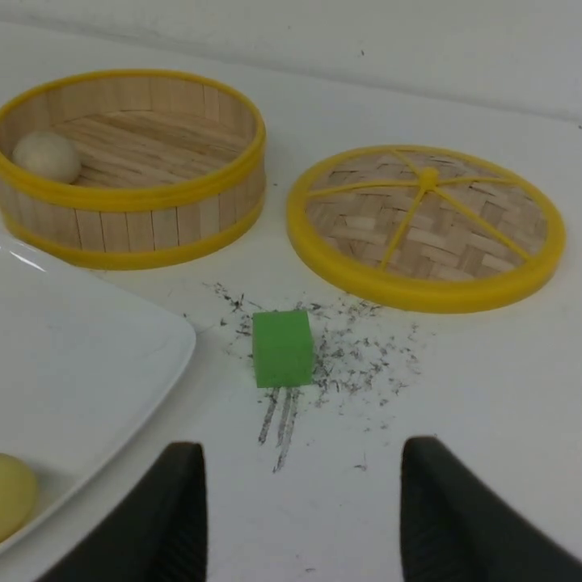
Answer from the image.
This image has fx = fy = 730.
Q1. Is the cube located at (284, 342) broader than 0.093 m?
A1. No.

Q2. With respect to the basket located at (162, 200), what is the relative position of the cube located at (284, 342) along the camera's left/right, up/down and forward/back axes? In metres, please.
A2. Right 0.085 m; down 0.097 m; back 0.075 m.

